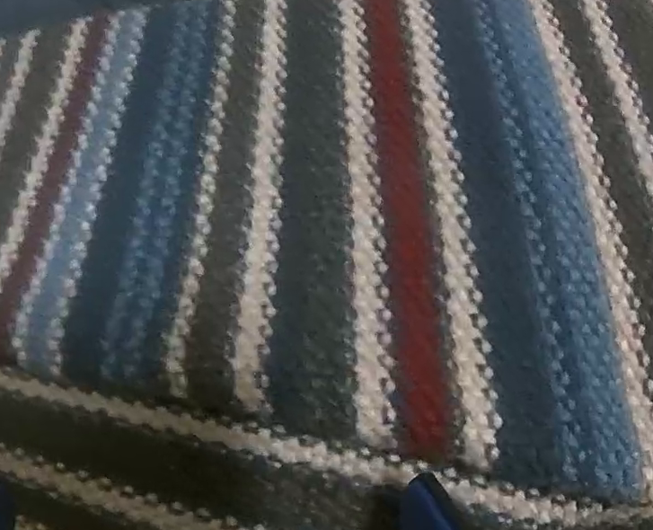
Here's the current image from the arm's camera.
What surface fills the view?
Striped woven fabric

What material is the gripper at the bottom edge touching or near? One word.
Fabric

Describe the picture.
A close-up of coarse woven fabric with white, grey, blue and red stripes, with a dark blue tip poking in at the bottom edge.

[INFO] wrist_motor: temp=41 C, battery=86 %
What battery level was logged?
86 %

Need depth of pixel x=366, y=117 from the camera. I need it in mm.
161 mm

